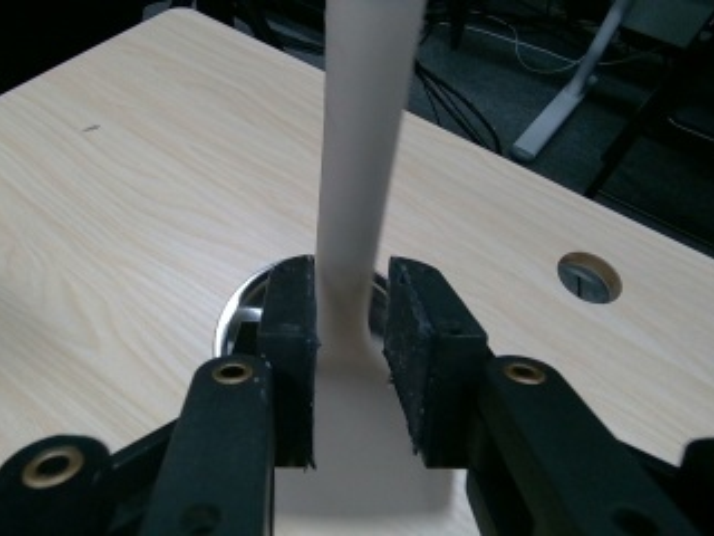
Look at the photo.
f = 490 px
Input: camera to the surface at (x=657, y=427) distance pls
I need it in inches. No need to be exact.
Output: ~13in
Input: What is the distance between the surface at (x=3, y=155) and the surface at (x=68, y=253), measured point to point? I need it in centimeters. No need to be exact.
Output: ~14cm
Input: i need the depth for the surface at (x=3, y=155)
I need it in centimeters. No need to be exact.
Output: ~41cm
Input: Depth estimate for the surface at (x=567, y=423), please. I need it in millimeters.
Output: ~65mm
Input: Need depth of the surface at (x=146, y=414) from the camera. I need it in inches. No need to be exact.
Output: ~12in
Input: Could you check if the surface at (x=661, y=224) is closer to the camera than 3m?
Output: yes
